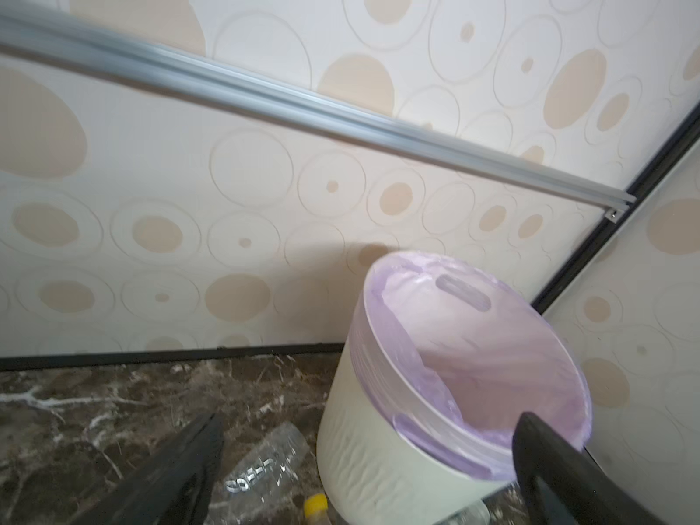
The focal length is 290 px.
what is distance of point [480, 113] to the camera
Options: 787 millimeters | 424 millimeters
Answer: 424 millimeters
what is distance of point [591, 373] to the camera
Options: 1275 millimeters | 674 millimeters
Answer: 674 millimeters
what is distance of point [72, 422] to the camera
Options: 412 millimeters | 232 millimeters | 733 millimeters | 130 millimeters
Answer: 412 millimeters
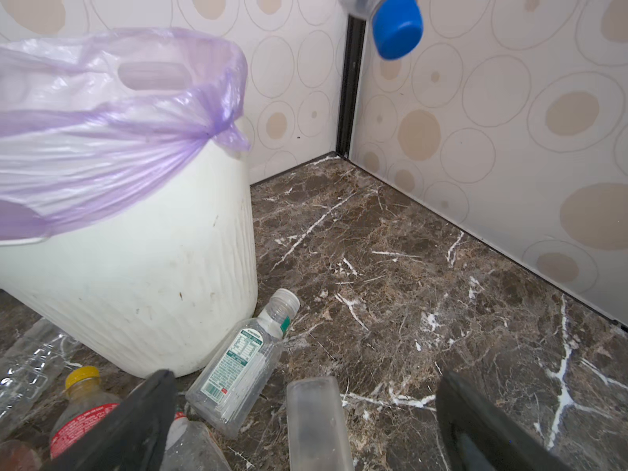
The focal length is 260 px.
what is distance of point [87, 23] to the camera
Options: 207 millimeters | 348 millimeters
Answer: 348 millimeters
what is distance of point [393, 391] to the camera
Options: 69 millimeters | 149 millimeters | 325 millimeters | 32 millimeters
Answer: 325 millimeters
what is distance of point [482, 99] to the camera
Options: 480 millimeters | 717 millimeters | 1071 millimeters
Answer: 480 millimeters
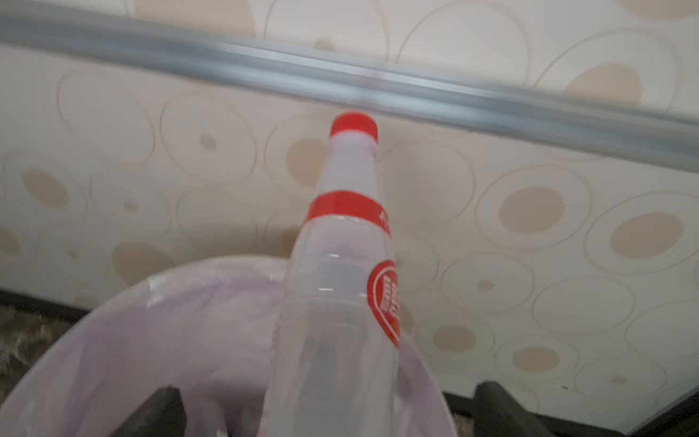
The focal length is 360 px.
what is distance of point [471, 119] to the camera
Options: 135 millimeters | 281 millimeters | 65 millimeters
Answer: 281 millimeters
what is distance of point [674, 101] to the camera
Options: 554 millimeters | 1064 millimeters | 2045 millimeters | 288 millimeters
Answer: 288 millimeters
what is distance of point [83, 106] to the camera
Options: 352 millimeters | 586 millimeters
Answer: 352 millimeters
